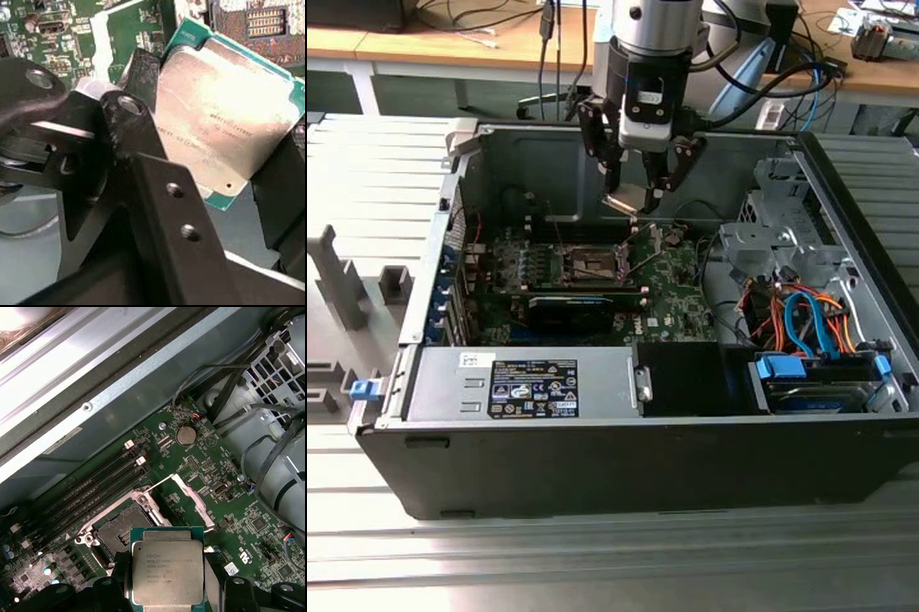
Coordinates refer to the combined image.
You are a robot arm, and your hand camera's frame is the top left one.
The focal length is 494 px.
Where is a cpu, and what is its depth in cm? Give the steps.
Position in the image: (228, 111)
Endpoints: (163, 64), (271, 152)
Size in pixels = √((271 − 163)² + (152 − 64)²) = 139 px
True size ≈ 4.3 cm
Distance from the camera = focal length × true size / size in pixels = 494 × 4.3 / 139 = 15.3 cm
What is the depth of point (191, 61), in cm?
13.5
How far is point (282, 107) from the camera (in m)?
0.14
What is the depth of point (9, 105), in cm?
9.6
